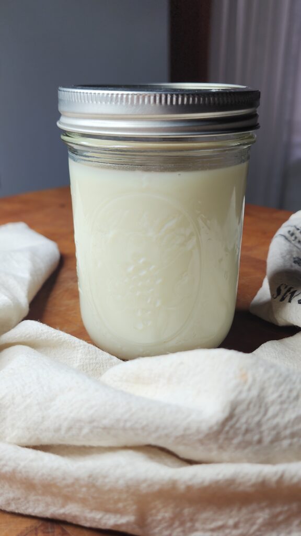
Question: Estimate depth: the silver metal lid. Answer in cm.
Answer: 25.8 cm.

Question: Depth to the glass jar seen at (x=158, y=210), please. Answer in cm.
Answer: 27.5 cm or so.

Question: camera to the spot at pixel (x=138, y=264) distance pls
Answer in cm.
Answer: Maybe 28.6 cm.

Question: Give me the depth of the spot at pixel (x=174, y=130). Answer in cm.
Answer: Maybe 26.1 cm.

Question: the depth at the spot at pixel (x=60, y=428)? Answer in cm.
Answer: I'd say 24.6 cm.

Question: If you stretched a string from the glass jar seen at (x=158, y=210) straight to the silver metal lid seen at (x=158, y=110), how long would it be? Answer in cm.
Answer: Straight line: 3.8 cm.

